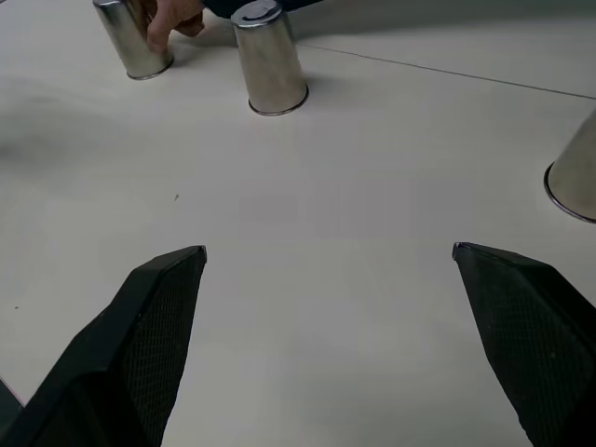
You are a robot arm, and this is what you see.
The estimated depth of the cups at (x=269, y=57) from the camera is 30.3 cm.
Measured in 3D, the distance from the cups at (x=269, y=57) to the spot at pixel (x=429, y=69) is 15.2 cm.
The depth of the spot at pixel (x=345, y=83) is 35.0 cm.
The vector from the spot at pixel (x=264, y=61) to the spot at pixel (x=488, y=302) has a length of 27.7 cm.
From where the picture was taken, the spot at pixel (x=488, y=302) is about 8.6 cm away.
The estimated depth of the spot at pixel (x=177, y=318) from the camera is 7.9 cm.
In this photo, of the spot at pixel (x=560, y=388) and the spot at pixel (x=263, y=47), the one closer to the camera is the spot at pixel (x=560, y=388).
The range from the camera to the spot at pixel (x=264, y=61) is 30.6 cm.
